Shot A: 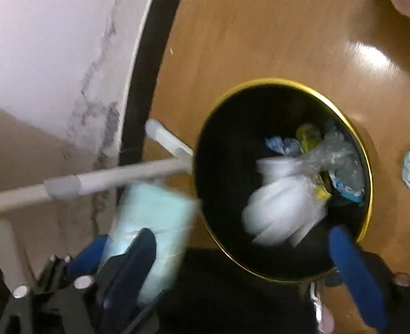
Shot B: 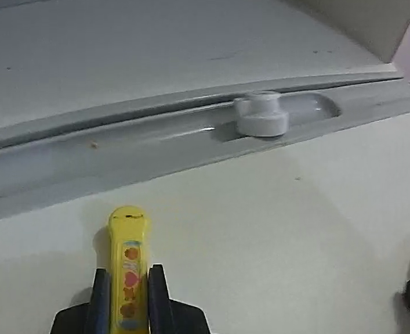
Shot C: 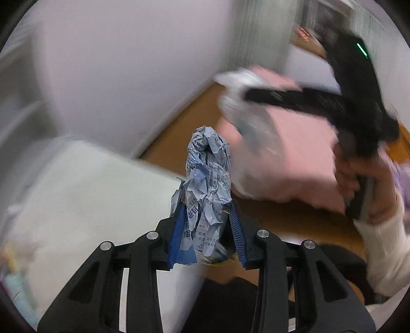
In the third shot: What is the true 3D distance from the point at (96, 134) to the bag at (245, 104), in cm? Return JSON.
{"result_cm": 68.7}
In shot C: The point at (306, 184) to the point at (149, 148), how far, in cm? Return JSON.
{"result_cm": 105.8}
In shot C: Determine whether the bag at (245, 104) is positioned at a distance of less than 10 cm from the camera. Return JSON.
{"result": false}
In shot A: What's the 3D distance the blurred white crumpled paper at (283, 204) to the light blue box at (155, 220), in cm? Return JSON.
{"result_cm": 23.9}
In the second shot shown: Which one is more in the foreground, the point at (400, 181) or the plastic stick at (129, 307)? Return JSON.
{"result": "plastic stick at (129, 307)"}
